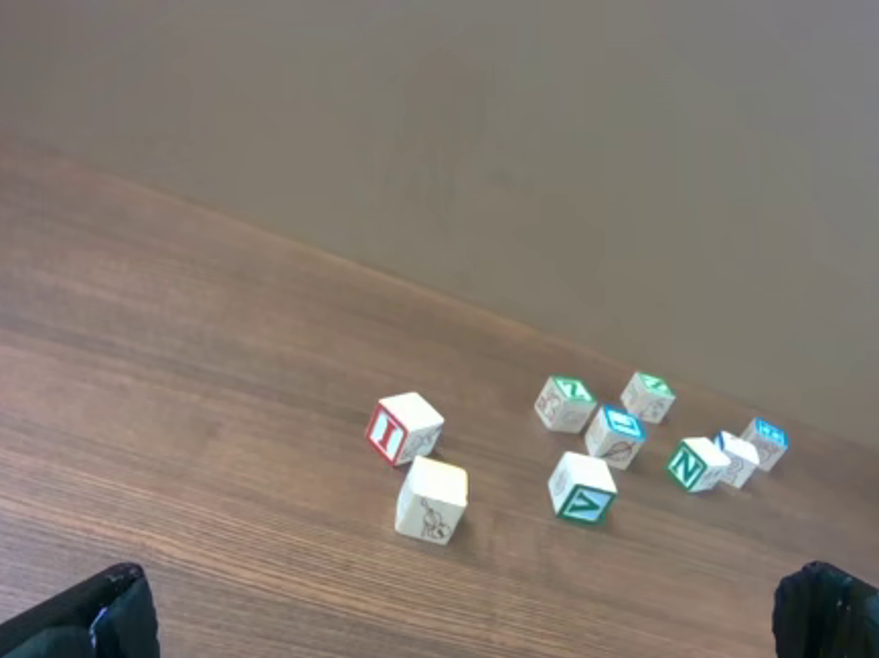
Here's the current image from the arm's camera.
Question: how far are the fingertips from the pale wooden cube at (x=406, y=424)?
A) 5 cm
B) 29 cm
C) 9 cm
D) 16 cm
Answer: B

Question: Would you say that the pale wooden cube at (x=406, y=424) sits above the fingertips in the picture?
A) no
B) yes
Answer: B

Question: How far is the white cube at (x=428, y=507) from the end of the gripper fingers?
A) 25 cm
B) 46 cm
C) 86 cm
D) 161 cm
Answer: A

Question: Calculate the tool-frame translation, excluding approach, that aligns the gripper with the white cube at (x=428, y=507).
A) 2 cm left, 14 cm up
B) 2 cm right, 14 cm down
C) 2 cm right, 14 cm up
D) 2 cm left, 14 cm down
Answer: D

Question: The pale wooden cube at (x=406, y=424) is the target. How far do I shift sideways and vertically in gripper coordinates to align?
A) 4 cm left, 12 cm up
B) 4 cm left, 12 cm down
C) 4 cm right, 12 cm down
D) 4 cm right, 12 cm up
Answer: B

